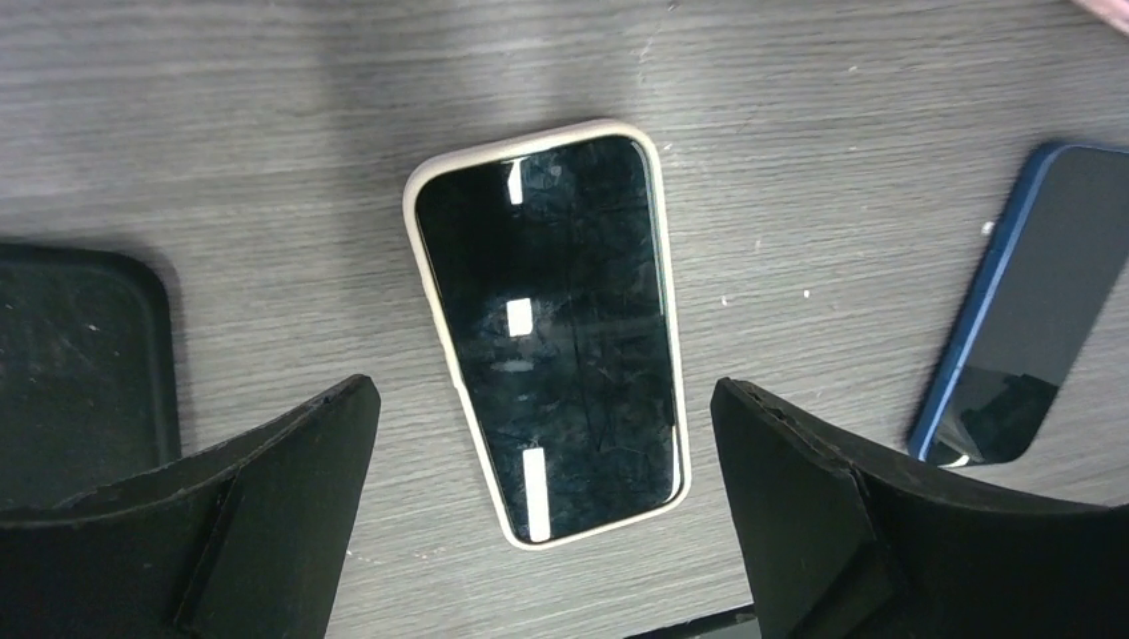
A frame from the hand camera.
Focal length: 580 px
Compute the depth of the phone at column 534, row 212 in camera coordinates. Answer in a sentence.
The distance from the camera to the phone at column 534, row 212 is 168 mm.
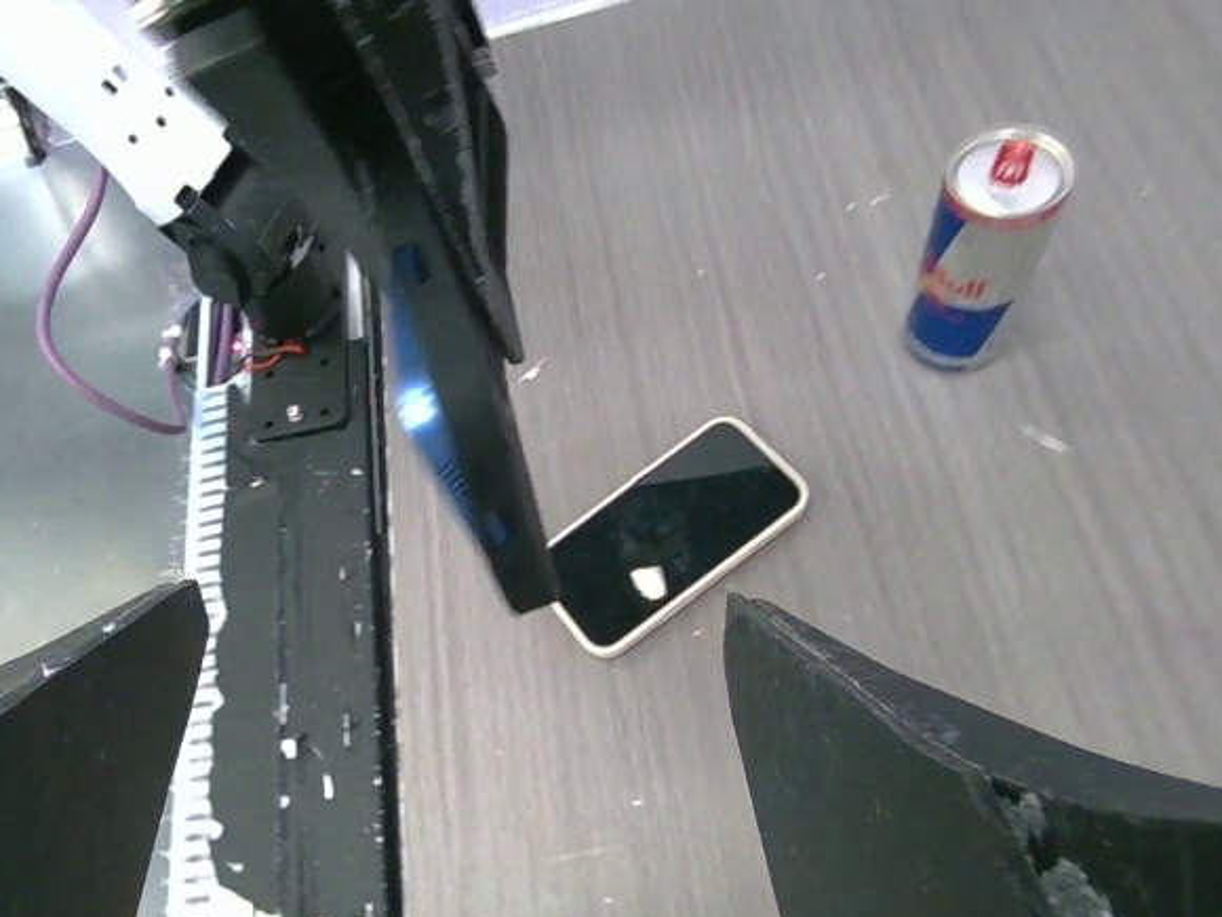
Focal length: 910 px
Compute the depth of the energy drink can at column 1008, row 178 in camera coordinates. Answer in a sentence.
The distance from the camera to the energy drink can at column 1008, row 178 is 408 mm.
